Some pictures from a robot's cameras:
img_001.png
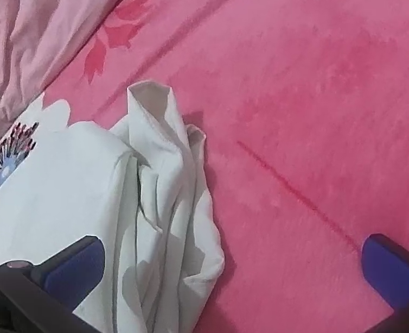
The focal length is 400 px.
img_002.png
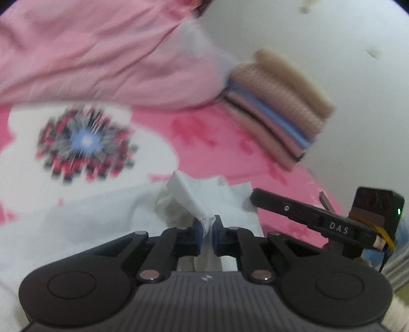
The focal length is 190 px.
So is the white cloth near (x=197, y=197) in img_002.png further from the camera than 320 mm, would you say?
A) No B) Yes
A)
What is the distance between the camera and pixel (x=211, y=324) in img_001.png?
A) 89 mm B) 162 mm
B)
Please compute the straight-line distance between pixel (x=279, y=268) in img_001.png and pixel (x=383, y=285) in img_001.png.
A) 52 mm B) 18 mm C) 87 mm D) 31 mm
A)
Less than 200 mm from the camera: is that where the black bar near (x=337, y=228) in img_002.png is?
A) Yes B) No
A)
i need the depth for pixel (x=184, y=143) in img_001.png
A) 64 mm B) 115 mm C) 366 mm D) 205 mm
D)
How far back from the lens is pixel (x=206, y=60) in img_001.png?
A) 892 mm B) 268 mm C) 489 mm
B)
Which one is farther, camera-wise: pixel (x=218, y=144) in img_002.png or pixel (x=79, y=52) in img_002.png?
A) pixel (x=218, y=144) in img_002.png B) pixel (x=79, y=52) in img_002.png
A)
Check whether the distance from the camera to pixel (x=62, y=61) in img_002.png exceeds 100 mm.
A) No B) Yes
B)
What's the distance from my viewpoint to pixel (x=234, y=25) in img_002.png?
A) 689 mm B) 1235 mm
B)
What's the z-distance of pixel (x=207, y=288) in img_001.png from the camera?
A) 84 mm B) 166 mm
B)
